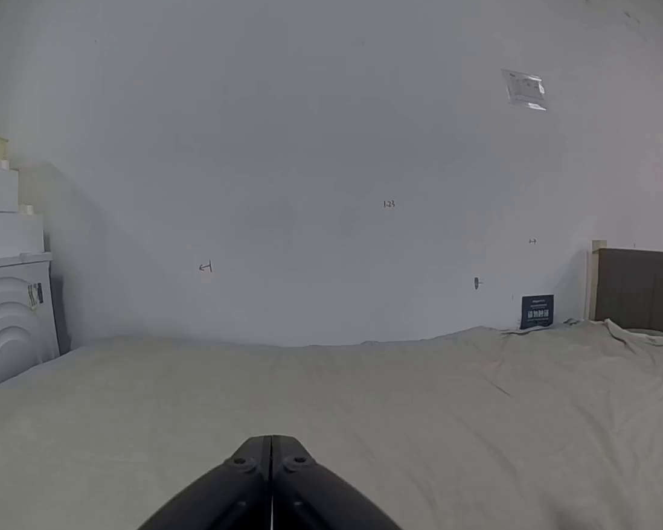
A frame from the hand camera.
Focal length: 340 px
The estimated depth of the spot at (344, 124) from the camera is 1156 mm.
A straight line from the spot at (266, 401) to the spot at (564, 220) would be 1367 mm long.
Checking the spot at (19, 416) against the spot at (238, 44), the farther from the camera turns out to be the spot at (238, 44).
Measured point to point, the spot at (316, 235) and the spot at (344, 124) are 407 mm apart.
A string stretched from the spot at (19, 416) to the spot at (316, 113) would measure 1233 mm.
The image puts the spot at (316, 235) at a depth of 1160 mm.
